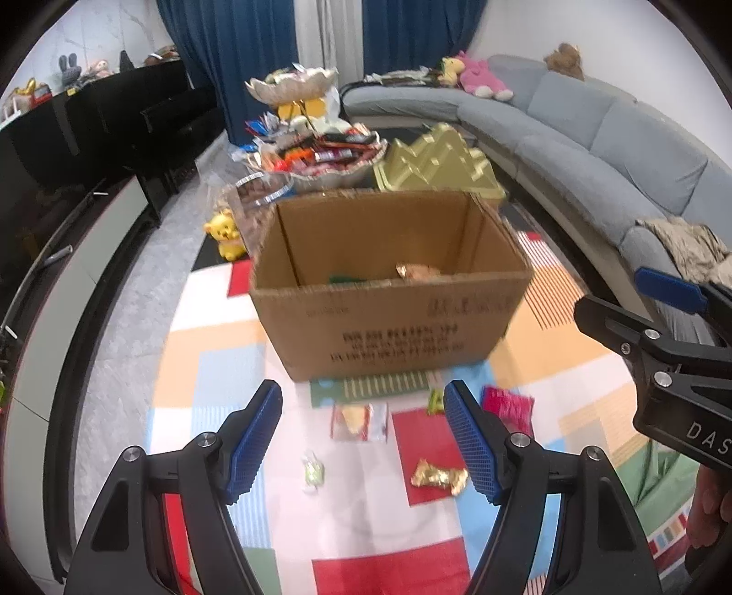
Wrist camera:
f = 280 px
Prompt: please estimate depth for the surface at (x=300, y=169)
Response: roughly 45.0cm

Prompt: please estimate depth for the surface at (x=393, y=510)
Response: roughly 22.6cm

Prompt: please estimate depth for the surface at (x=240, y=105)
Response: roughly 179.1cm

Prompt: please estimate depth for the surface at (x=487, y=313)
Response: roughly 23.0cm

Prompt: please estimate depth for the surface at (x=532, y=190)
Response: roughly 105.9cm

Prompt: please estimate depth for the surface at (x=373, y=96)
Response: roughly 144.4cm

